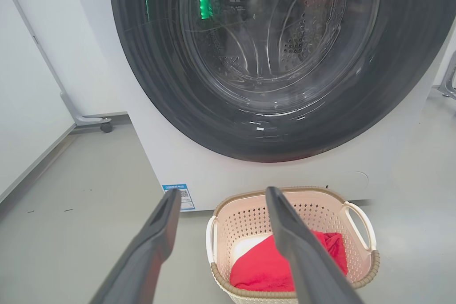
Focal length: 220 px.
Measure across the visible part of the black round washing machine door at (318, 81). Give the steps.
True size ≈ 42.6 cm
Edges: (138, 81), (418, 81)
Apparent size = 418 - 138 = 280 px
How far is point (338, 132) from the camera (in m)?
0.371
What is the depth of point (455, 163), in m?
0.637
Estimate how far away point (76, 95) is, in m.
1.001
